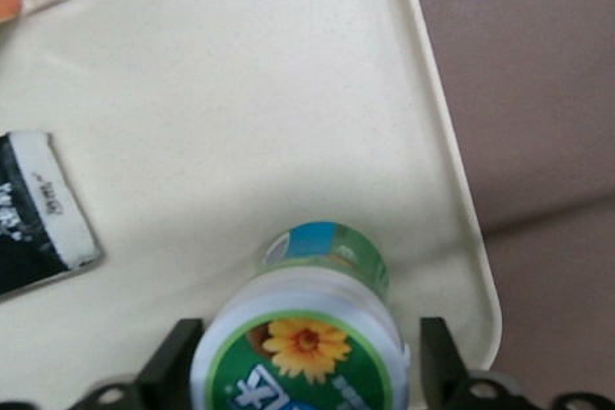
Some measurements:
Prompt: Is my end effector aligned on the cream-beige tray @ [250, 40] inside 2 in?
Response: No.

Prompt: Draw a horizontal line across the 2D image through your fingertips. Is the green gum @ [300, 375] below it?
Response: Yes.

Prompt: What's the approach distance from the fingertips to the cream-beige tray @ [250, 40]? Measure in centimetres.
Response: 5.4 cm.

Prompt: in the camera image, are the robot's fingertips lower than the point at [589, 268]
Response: Yes.

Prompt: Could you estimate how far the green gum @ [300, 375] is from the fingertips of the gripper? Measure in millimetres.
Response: 35 mm.

